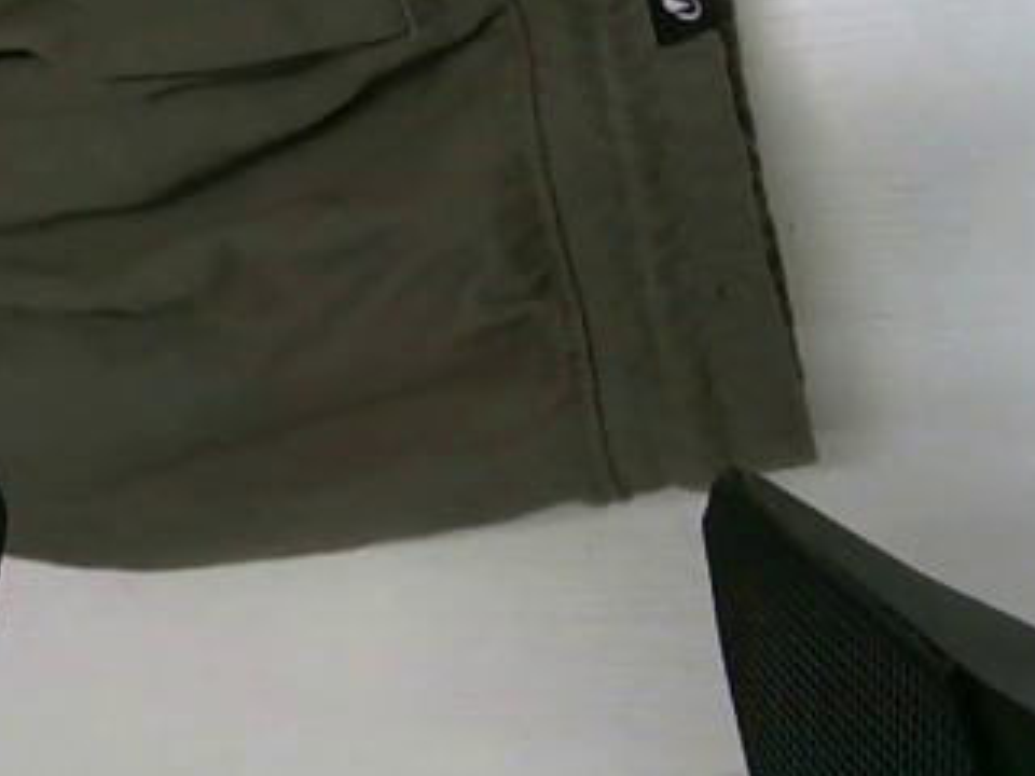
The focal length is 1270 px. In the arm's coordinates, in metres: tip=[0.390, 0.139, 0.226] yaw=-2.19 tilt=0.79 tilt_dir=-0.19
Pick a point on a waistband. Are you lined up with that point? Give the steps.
Waistband: pixel (645, 231)
Where the gripper would land if lowered straight down: (672, 287)
Gap right in the image ≈ -0.008 m
Gap up in the image ≈ 0.014 m
Image right, in the arm's axes = (cos(yaw), sin(yaw)) = (cos(-2.19), sin(-2.19)) = (-0.580, -0.814)
Image up, in the arm's axes = (-sin(yaw), cos(yaw)) = (0.814, -0.580)
Move = gap right * image right + gap up * image up = -0.008 * (-0.580, -0.814) + 0.014 * (0.814, -0.580) = (0.016, -0.002) m
Target = tip + move = (0.390, 0.139) + (0.016, -0.002) = (0.406, 0.137) m
Length of the move = sqrt(0.016^2 + (-0.002)^2) = 0.016 m
Lined up (within 0.02 m)? 0.016 < 0.02, so yes
